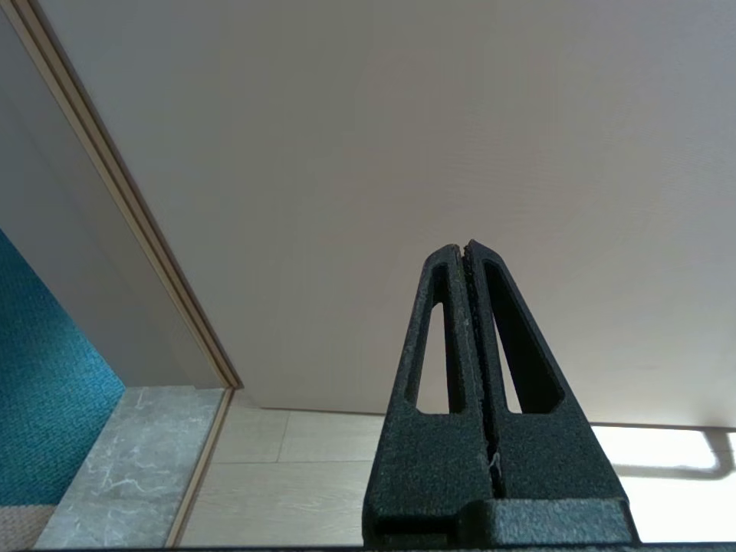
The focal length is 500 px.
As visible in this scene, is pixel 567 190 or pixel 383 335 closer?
pixel 567 190

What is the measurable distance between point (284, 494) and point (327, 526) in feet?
0.335

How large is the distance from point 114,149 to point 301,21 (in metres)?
0.327

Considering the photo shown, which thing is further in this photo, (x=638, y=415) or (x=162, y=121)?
(x=638, y=415)

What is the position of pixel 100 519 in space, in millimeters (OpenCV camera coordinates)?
(-469, 431, 915)

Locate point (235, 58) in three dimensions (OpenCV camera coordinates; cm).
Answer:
(-14.1, -23.5, 55.7)

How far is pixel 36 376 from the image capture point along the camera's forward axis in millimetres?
1302

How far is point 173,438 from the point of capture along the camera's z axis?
994 millimetres

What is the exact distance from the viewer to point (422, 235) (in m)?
0.656

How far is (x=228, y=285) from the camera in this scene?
2.625 feet

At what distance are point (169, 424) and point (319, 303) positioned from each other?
18.59 inches

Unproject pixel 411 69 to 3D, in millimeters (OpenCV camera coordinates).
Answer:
(46, -216, 521)

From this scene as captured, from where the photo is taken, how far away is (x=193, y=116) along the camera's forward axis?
616 millimetres

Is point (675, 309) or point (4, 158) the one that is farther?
point (4, 158)

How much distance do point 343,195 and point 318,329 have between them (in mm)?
264

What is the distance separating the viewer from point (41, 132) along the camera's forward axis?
0.710 m

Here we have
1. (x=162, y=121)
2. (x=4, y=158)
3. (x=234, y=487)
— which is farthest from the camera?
(x=234, y=487)

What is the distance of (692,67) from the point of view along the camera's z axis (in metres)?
0.457

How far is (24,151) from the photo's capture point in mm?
743

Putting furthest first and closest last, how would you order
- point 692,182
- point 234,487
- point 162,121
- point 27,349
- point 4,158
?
point 27,349 > point 234,487 > point 4,158 > point 162,121 > point 692,182

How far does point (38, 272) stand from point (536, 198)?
853 mm

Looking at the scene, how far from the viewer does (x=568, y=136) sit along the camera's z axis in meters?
0.528

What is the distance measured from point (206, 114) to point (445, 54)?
291 mm
